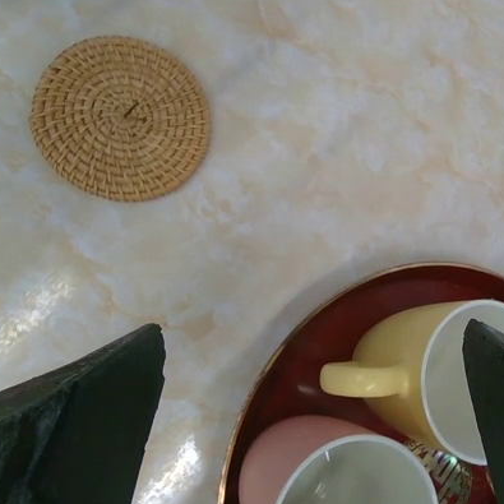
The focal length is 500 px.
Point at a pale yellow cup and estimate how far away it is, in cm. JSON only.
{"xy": [406, 370], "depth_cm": 24.2}
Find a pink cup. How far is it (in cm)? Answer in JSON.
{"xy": [334, 495], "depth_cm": 29.2}
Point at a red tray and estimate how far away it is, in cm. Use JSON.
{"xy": [286, 391], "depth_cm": 30.8}
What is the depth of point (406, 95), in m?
0.374
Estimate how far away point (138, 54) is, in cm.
29.8
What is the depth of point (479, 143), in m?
0.396
